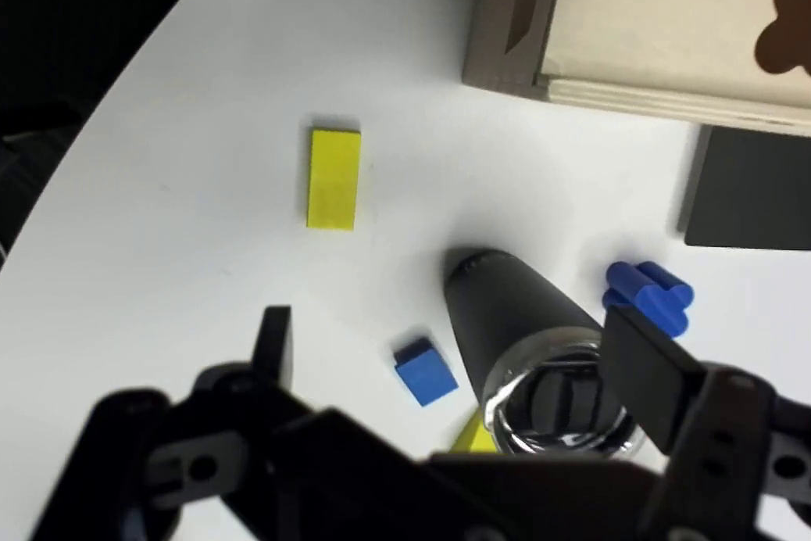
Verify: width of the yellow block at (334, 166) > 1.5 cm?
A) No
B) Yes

B)

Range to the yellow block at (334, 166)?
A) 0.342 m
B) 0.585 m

A)

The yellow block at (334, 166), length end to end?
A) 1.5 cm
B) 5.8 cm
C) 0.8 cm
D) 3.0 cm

B)

